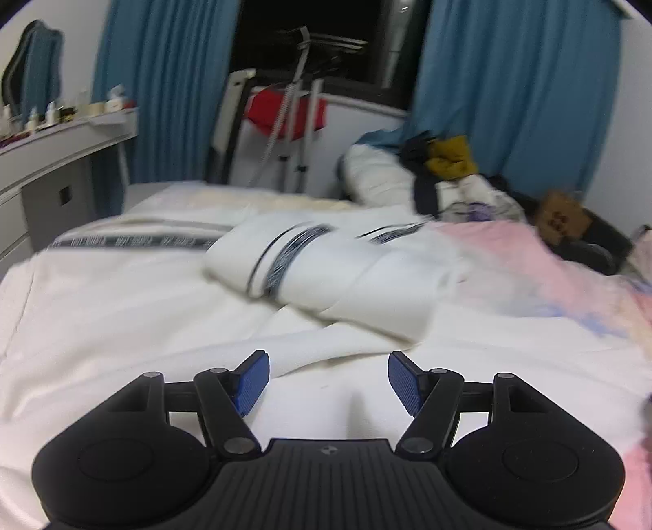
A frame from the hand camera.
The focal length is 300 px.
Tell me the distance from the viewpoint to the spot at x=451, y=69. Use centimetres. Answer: Roughly 118.9 centimetres.
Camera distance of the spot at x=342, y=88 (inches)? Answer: Roughly 57.6 inches.
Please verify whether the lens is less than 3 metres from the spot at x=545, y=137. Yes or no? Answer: Yes.
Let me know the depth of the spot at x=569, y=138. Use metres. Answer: Roughly 1.269 metres.
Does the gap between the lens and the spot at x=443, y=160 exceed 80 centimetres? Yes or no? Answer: Yes.
